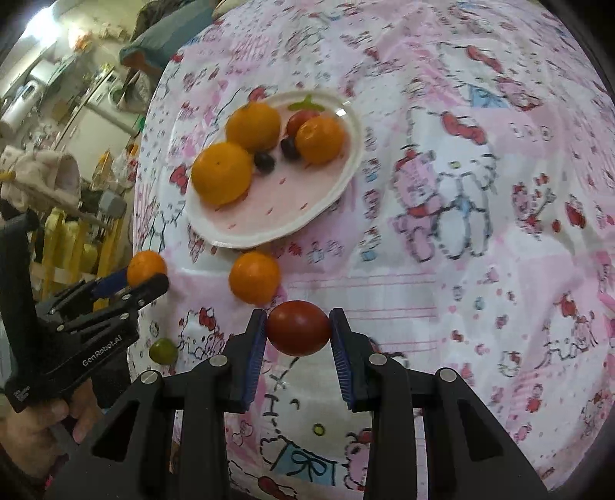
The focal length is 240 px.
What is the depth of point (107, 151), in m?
1.43
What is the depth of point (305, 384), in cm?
15.2
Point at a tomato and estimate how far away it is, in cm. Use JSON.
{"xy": [297, 328], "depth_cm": 10.5}
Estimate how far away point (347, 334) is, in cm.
9.1
